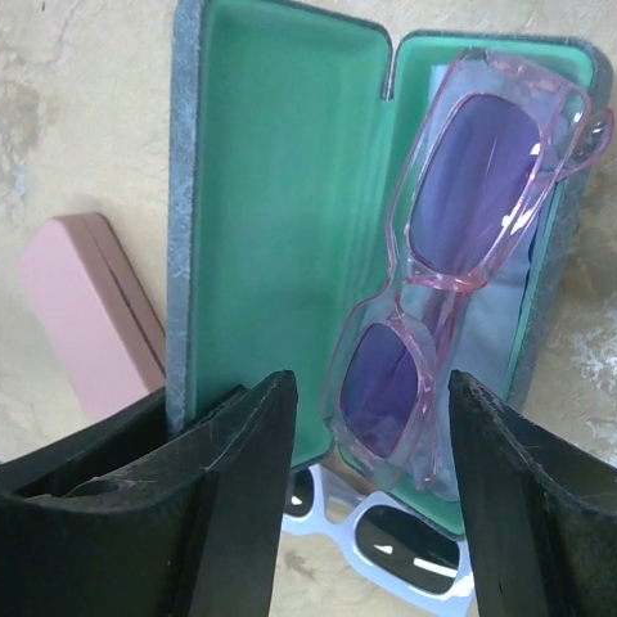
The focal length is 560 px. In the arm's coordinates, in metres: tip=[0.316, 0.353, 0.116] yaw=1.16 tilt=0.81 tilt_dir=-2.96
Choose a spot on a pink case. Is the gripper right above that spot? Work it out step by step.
Pink case: at (89, 301)
Going straight down, the gripper lands at: (429, 379)
Error right in the image ~ -0.224 m
Error up in the image ~ 0.007 m
Image right, in the arm's axes = (cos(yaw), sin(yaw)) = (cos(1.16), sin(1.16)) = (0.399, 0.917)
Image up, in the arm's axes = (-sin(yaw), cos(yaw)) = (-0.917, 0.399)
Move = error right * image right + error up * image up = -0.224 * (0.399, 0.917) + 0.007 * (-0.917, 0.399) = (-0.096, -0.203) m
New position = tip + move = (0.316, 0.353) + (-0.096, -0.203) = (0.220, 0.150) m
Length of the move = sqrt((-0.096)**2 + (-0.203)**2) = 0.225 m
Lined up (within 0.02 m)? 0.225 >= 0.02, so no
